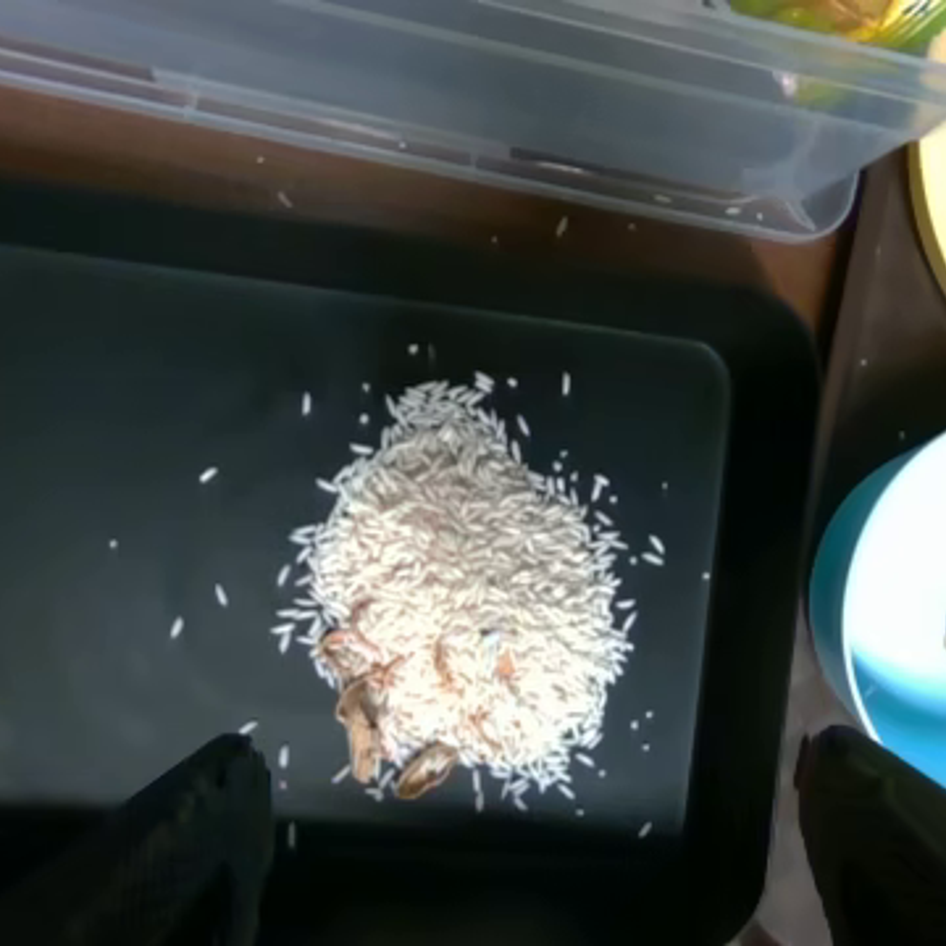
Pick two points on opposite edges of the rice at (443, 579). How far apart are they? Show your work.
True size ≈ 11.3 cm
Opposite edges: (356, 457), (570, 756)
Size in the image = √((570 − 356)² + (756 − 457)²) = 368 px
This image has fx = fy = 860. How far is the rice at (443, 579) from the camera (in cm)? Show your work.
Depth = focal length × true size ÷ size in the image = 860 × 11.3 ÷ 368 = 26.4 cm
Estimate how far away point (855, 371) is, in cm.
27.9
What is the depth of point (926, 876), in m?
0.064
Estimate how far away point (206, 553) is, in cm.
24.9
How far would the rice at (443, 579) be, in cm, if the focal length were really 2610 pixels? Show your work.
Depth = focal length × true size ÷ size in the image = 2610 × 11.3 ÷ 368 = 80.1 cm
